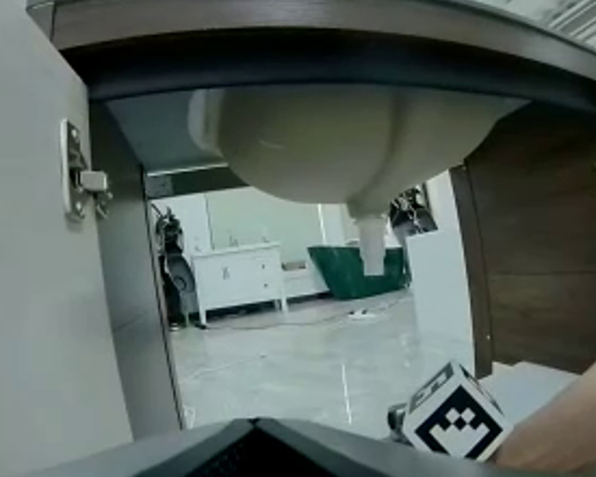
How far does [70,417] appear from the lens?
121mm

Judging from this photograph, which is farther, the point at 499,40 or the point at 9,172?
the point at 499,40

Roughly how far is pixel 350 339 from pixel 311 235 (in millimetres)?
2503

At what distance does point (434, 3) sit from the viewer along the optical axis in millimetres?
290

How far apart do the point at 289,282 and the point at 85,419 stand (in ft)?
13.381

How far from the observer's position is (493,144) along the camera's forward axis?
67.3 cm

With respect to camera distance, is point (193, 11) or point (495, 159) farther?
point (495, 159)

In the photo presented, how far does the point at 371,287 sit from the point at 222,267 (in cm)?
174.7

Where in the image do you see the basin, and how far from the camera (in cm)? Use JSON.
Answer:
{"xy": [334, 137], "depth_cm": 41.3}

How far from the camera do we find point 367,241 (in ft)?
1.818

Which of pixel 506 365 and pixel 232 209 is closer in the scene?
pixel 506 365

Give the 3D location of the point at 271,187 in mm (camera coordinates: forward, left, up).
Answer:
(511, 40, 80)

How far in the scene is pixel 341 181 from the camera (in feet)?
1.601

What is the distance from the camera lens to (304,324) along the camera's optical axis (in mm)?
2744

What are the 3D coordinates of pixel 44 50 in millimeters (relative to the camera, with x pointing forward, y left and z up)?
(140, 139, 111)

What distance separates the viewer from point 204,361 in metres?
1.915

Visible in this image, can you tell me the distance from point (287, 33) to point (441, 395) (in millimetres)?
308

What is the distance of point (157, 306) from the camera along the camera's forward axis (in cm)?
53.4
